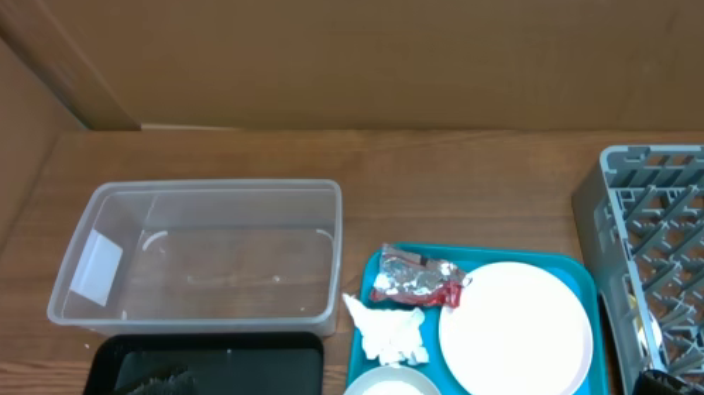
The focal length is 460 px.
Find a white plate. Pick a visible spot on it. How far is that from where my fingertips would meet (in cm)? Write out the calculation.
Where the fingertips would meet: at (410, 387), depth ≈ 9.5 cm
White plate: at (515, 336), depth ≈ 57.1 cm
Forward = object depth − fingertip depth = 57.1 − 9.5 = 47.6 cm
Right of the fingertips ≈ 12.7 cm
Down from the fingertips ≈ 10.5 cm
Total distance = √(forward² + right² + down²) = √(47.6² + 12.7² + 10.5²) = 50.4 cm
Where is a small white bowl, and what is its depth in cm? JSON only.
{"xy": [387, 373], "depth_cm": 52.7}
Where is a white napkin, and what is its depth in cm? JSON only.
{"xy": [390, 325], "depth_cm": 55.7}
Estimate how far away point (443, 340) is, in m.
0.556
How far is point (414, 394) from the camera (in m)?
0.530
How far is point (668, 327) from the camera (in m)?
0.565
